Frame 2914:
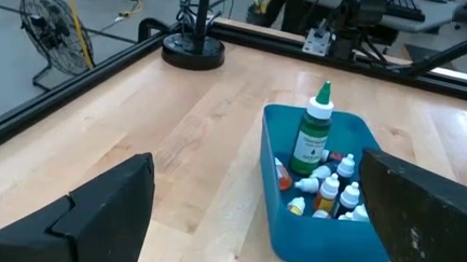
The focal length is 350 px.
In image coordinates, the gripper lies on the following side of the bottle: left.
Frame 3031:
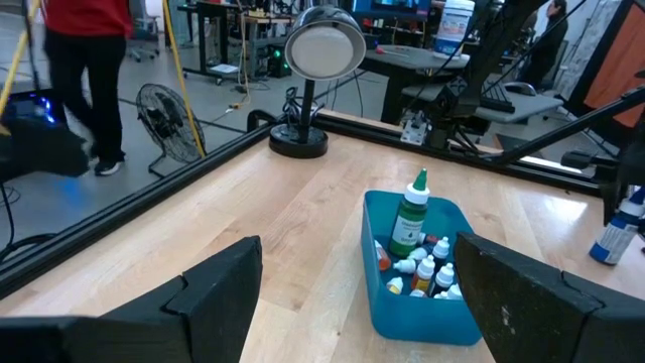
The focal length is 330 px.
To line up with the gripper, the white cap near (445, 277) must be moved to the left in this image.
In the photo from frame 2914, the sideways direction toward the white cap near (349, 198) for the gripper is right.
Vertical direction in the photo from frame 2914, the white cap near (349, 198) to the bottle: up.
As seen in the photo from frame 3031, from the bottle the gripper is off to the left.
